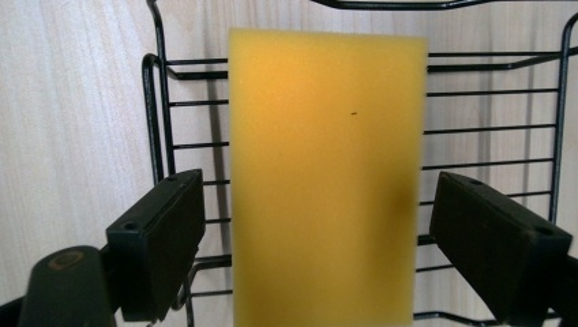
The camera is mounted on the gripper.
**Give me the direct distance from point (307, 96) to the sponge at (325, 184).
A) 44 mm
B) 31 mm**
B

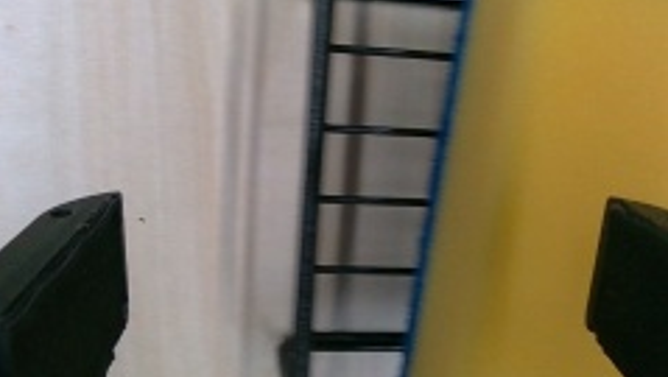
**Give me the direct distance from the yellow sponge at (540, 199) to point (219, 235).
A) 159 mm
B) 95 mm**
B

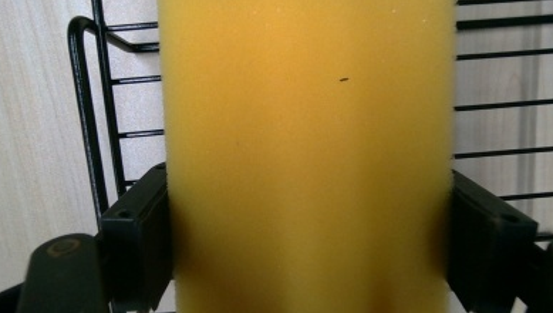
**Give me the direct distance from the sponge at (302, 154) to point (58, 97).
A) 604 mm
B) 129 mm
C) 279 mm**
B

